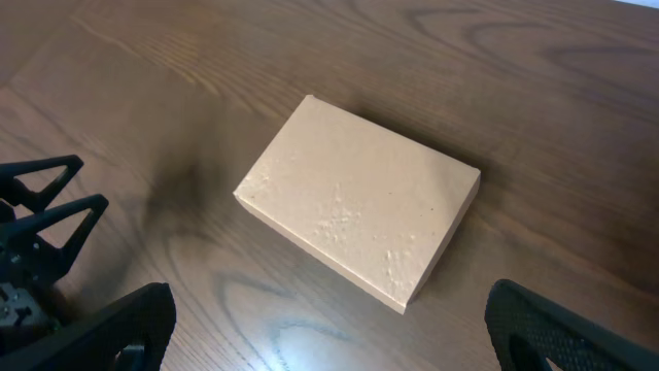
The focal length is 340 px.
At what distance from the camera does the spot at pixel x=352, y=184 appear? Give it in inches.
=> The camera is 12.3 inches from the spot at pixel x=352, y=184.
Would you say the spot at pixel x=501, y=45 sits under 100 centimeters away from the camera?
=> yep
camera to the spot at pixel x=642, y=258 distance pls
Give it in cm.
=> Depth: 32.3 centimeters.
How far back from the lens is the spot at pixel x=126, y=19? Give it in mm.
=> It's about 677 millimeters away.
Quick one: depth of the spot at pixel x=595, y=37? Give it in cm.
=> Estimated at 41.3 centimeters.
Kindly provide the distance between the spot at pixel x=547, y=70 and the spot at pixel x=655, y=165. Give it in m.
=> roughly 0.155 meters
